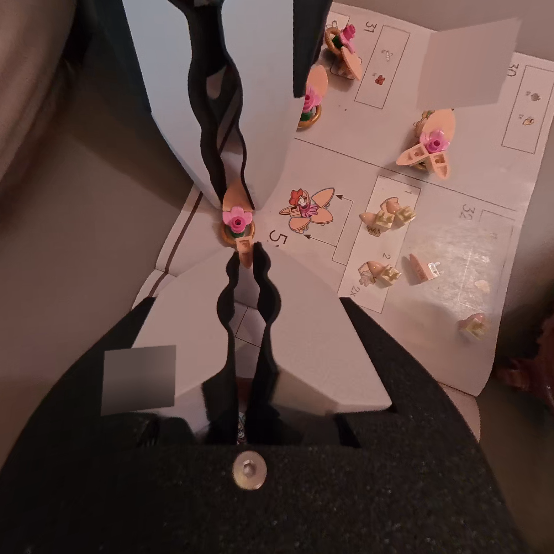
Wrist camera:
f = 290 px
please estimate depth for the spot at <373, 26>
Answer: It's 18.2 centimeters away.
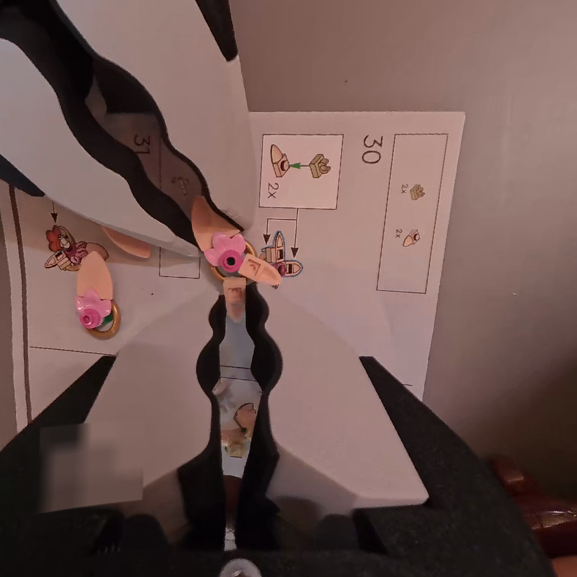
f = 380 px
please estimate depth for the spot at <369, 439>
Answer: It's 7.4 centimeters away.
